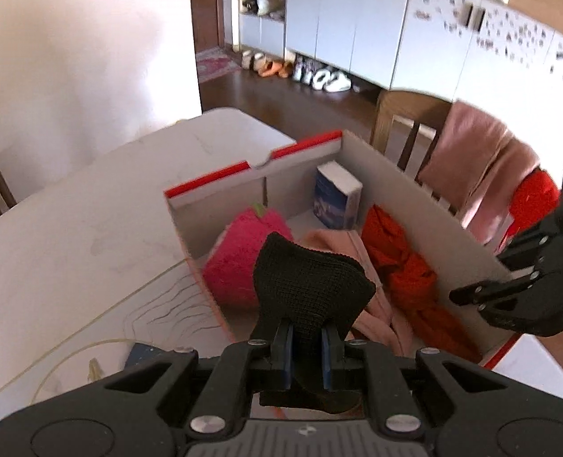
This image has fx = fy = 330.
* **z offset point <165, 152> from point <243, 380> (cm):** 43.4
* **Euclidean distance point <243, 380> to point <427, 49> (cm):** 204.0
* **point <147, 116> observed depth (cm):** 123.3
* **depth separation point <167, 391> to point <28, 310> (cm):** 25.0
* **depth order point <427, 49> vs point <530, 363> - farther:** point <427, 49>
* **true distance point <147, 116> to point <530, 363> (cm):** 141.0
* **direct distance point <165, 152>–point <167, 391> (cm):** 50.0
